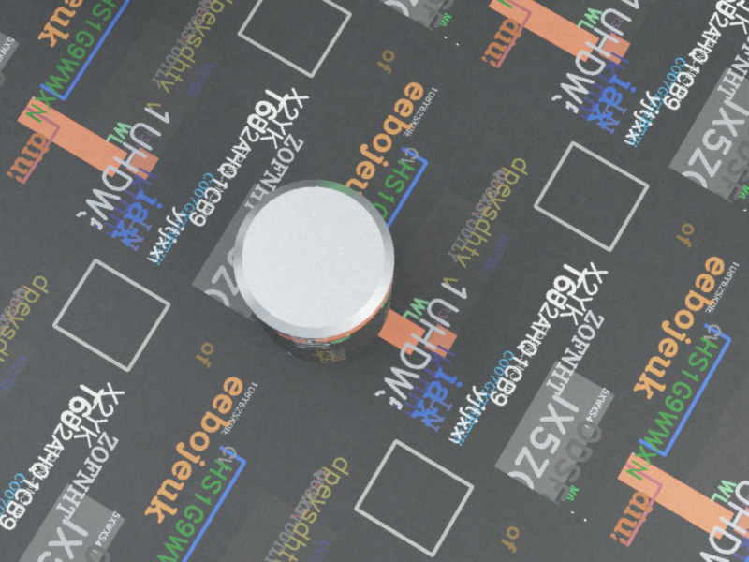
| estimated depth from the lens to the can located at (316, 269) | 57.7 centimetres |
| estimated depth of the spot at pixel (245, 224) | 58.2 centimetres |
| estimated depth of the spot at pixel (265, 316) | 57.6 centimetres |
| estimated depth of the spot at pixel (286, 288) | 57.6 centimetres |
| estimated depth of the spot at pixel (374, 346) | 69.5 centimetres |
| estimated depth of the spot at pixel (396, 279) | 70.0 centimetres |
